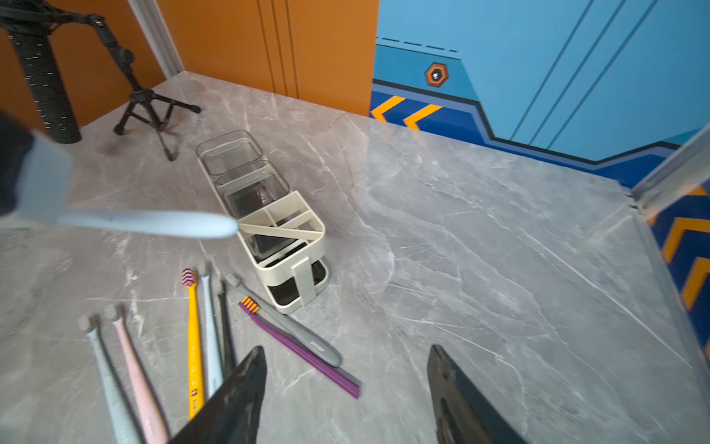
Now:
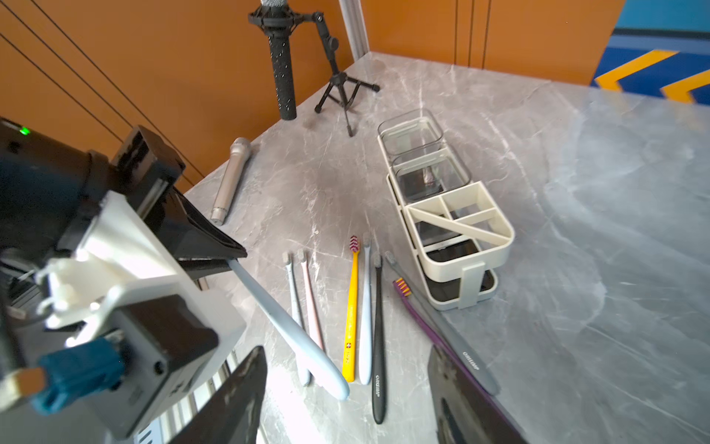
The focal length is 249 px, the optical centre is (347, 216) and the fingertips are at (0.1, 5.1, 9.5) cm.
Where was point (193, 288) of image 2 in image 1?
out of view
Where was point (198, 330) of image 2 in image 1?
out of view
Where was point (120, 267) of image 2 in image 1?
out of view
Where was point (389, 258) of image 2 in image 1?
[230, 281]
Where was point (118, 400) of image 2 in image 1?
out of view
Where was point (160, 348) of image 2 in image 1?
out of view
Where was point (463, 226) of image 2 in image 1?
[288, 231]
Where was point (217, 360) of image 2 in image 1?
out of view
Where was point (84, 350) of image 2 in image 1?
out of view
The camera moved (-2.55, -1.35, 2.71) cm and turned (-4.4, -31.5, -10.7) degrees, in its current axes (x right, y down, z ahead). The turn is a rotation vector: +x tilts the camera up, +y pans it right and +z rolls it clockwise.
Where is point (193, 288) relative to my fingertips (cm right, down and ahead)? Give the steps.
Match in image 1: out of view, so can't triangulate
Estimated depth ≈ 11.2 cm
Right of the camera ≈ -6.9 cm
Down from the camera ≈ 3.0 cm
Offset = (right, down, depth) - fingertips = (-6.9, 3.0, 11.2) - (0.1, 5.1, 9.5) = (-7.0, -2.1, 1.7) cm
Between the fingers? no
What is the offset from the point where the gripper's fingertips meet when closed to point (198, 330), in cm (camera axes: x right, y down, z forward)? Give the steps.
Match in image 1: out of view, so can't triangulate
Estimated depth ≈ 9.7 cm
Right of the camera ≈ -5.8 cm
Down from the camera ≈ 4.1 cm
Offset = (right, down, depth) - fingertips = (-5.8, 4.1, 9.7) - (0.1, 5.1, 9.5) = (-5.9, -1.0, 0.2) cm
Between the fingers? no
